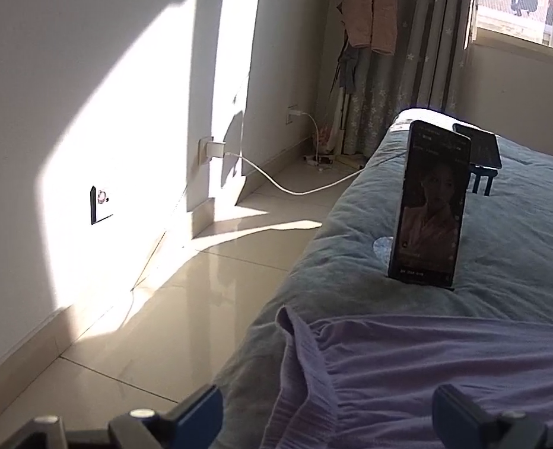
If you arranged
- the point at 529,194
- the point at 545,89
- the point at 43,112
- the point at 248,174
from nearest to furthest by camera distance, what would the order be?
the point at 43,112
the point at 529,194
the point at 248,174
the point at 545,89

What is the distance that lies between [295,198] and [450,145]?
1528 millimetres

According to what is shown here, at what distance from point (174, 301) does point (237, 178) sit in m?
0.749

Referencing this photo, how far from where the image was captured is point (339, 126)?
252.8cm

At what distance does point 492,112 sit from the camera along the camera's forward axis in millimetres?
2381

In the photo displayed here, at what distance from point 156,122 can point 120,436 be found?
1170 mm

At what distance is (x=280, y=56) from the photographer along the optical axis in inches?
77.22

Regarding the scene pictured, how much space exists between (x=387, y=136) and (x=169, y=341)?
782mm

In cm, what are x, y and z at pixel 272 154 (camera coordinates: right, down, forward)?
(-2.2, -34.4, 217.1)

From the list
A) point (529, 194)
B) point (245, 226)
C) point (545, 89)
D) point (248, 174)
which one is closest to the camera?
point (529, 194)

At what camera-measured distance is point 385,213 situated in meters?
0.574

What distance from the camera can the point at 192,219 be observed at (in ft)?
4.910

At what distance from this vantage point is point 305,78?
2389 millimetres

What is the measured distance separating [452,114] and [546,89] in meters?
0.643

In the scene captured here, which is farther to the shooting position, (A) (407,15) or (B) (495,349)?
(A) (407,15)

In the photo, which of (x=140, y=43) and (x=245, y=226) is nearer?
(x=140, y=43)

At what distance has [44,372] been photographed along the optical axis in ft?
2.801

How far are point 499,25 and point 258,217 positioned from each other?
1926 millimetres

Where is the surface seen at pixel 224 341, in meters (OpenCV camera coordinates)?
(-0.128, 0.278, 1.036)

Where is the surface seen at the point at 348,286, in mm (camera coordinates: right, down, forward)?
(63, 54, 386)

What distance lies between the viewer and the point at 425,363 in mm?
289

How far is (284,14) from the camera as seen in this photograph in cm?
186.5

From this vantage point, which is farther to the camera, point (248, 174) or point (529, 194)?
point (248, 174)
